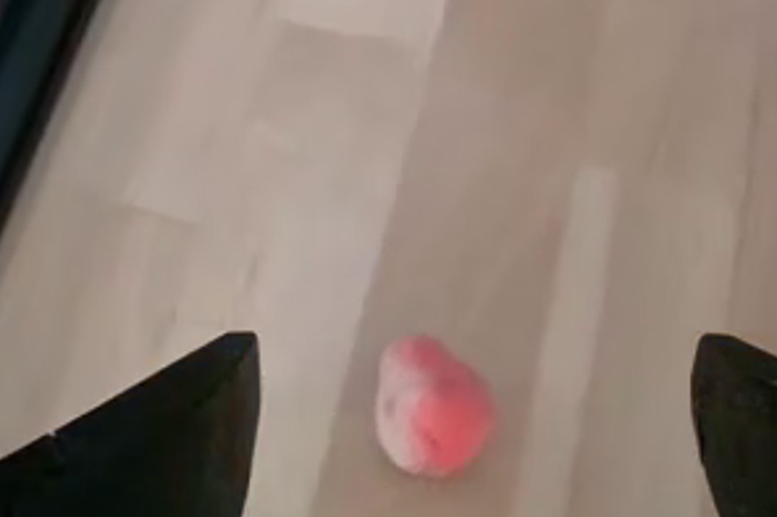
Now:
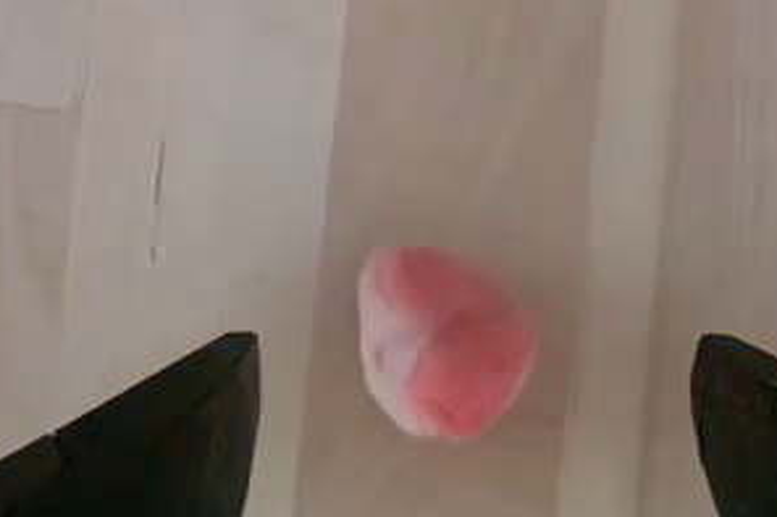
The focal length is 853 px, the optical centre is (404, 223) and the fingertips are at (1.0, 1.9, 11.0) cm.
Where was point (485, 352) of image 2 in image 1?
[466, 407]
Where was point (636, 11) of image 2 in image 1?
[587, 215]
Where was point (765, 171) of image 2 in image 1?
[665, 335]
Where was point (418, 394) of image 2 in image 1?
[416, 424]
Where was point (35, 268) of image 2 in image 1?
[149, 328]
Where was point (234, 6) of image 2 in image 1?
[319, 173]
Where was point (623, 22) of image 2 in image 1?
[578, 221]
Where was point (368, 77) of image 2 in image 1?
[404, 230]
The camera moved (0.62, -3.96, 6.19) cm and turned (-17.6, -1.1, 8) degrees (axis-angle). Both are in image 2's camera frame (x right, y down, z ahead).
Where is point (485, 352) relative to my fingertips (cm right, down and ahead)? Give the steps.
In image 1: (466, 407)
Lens distortion: small
With the camera's turn undone = (466, 407) rotated by (17.6, 1.1, -8) degrees = (488, 131)
Disparity in y = 131 - 352 = -221 px
Pixels from centre = 131 - 223 = -92 px
Depth = (focal length * move down - pixels from centre * move ahead) / disparity = (853 * (-3.96) - (-92) * 6.19) / (-221) = (-3377.88 - (-569.48)) / (-221) = -2808.4 / (-221) = 12.7 cm
Right of the camera = (x - centre x) * depth / focal length = (485 - 404) * 12.7 / 853 = 1.2 cm
Down from the camera = (y - centre y) * depth / focal length = (352 - 223) * 12.7 / 853 = 1.9 cm
From the fingertips = (right, down, depth) - fingertips = (1.2, 1.9, 12.7) - (1.0, 1.9, 11.0) = (0.2, 0.0, 1.7) cm
Would the fingertips close on that exact spot? no
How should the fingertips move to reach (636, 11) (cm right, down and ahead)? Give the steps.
In image 1: (587, 215)
Lens distortion: small
With the camera's turn undone = (587, 215) rotated by (17.6, 1.1, -8) degrees = (593, -85)
Disparity in y = -85 - 11 = -96 px
Pixels from centre = -85 - 223 = -308 px
Depth = (focal length * move down - pixels from centre * move ahead) / disparity = (853 * (-3.96) - (-308) * 6.19) / (-96) = (-3377.88 - (-1906.52)) / (-96) = -1471.36 / (-96) = 15.3 cm
Right of the camera = (x - centre x) * depth / focal length = (636 - 404) * 15.3 / 853 = 4.2 cm
Down from the camera = (y - centre y) * depth / focal length = (11 - 223) * 15.3 / 853 = -3.8 cm
From the fingertips = (right, down, depth) - fingertips = (4.2, -3.8, 15.3) - (1.0, 1.9, 11.0) = (3.2, -5.7, 4.3) cm
Would the fingertips close on that exact spot? no
